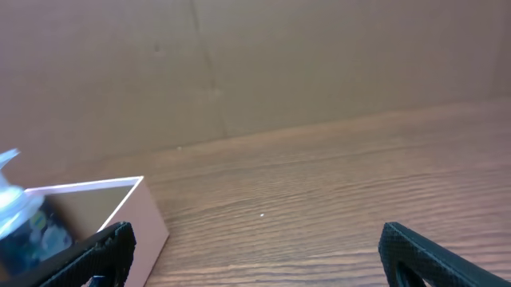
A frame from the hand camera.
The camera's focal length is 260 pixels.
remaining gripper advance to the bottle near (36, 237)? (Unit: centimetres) About 16.3 cm.
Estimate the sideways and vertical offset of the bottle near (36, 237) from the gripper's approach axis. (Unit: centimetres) Move 26.7 cm left and 16.6 cm down.
